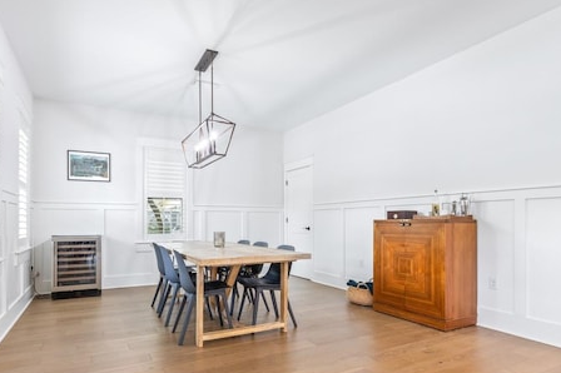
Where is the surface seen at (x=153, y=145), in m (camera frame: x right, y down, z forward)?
(-2.07, -0.64, 5.68)

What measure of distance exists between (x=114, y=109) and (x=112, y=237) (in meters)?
1.98

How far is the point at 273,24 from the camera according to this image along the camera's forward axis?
319cm

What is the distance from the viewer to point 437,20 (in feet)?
10.5

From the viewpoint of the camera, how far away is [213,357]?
250 centimetres

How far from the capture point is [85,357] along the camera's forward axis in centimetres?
247

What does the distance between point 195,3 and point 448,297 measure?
10.9 ft

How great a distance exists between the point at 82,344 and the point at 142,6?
2794 mm

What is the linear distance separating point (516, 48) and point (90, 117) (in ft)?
17.7

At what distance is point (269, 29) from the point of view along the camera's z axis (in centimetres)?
327

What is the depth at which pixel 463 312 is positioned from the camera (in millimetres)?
3288

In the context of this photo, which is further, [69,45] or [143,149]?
[143,149]

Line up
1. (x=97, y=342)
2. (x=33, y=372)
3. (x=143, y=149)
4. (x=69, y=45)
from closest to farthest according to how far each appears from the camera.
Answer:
(x=33, y=372) < (x=97, y=342) < (x=69, y=45) < (x=143, y=149)

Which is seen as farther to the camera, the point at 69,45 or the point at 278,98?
the point at 278,98

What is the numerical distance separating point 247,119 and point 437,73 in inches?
121

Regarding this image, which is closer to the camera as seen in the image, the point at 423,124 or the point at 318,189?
the point at 423,124

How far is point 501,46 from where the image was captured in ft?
11.3

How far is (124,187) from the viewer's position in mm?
5440

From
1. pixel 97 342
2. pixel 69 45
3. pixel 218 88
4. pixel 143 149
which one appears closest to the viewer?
pixel 97 342

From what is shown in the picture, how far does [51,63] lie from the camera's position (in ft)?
12.9

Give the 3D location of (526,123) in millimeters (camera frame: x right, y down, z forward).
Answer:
(2169, -542, 3181)

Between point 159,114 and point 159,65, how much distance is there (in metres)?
1.87

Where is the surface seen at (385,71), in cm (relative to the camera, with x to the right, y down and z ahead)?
(122, -132, 424)
